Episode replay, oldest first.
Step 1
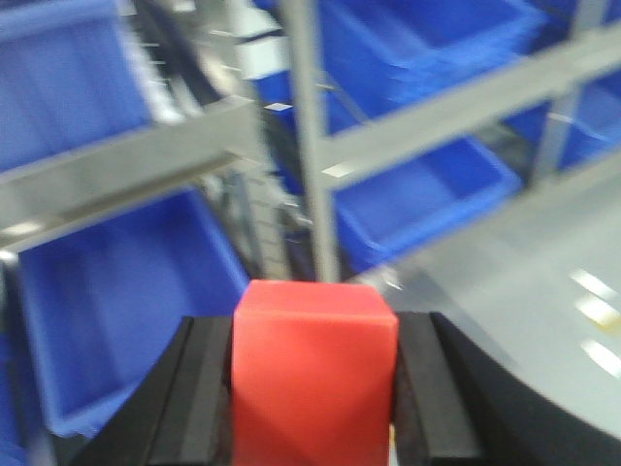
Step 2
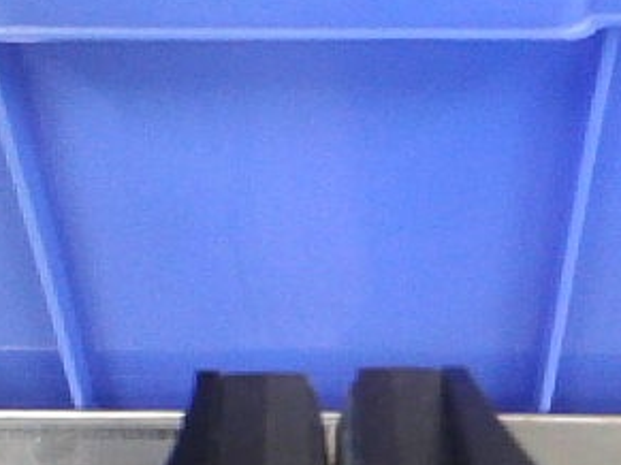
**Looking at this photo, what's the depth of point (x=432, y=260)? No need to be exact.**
0.28 metres

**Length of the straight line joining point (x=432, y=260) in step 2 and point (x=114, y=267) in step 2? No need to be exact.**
0.09 metres

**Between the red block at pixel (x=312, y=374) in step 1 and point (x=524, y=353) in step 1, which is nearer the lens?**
the red block at pixel (x=312, y=374) in step 1

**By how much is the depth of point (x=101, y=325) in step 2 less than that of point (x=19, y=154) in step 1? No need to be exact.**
0.22 metres

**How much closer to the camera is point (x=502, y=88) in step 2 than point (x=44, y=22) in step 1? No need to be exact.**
0.21 metres

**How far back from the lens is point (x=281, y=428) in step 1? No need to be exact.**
0.10 metres

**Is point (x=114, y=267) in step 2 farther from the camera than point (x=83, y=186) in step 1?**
no

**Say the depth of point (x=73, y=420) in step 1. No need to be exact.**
0.73 metres

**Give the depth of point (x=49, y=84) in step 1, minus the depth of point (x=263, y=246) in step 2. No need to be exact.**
0.22 metres

